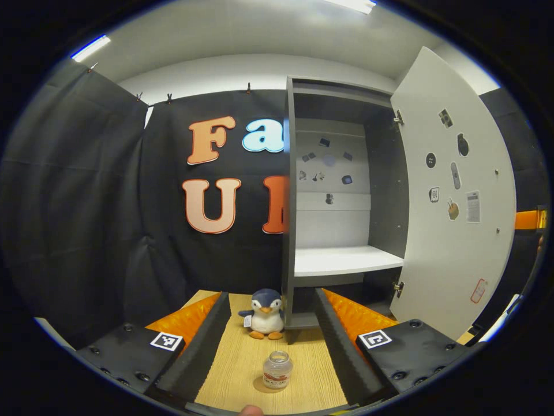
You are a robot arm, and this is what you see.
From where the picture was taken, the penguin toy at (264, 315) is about 53.6 centimetres away.
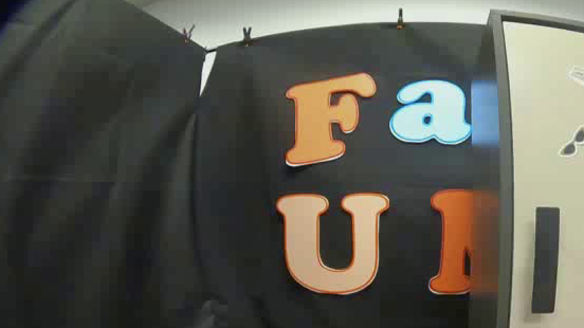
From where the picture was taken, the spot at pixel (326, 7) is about 125.7 centimetres away.
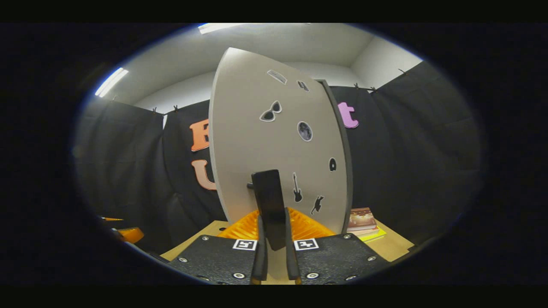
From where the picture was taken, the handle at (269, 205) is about 12.6 centimetres away.
